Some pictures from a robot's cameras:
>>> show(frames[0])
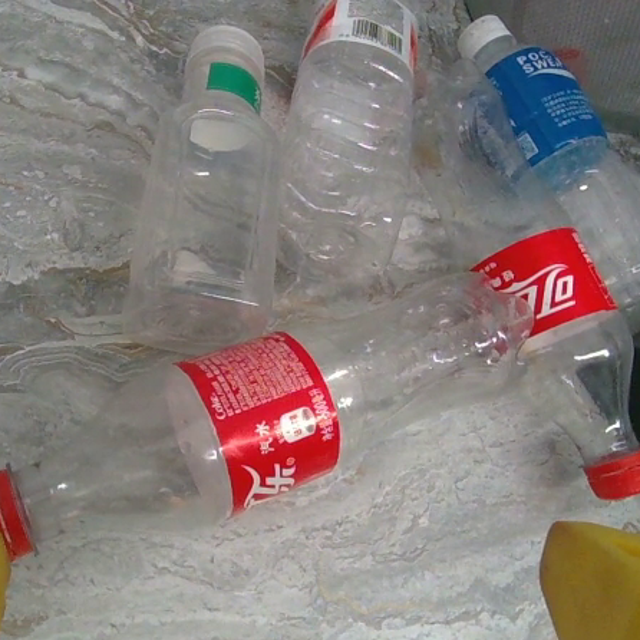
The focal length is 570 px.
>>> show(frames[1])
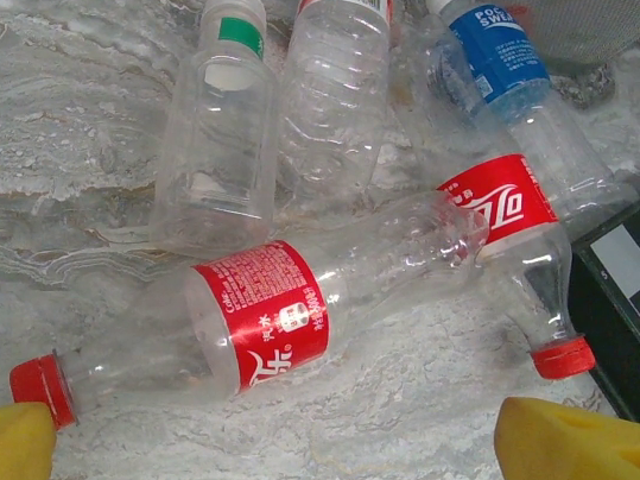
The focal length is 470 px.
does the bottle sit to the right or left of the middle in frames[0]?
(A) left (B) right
A
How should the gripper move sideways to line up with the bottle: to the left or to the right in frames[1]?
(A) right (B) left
B
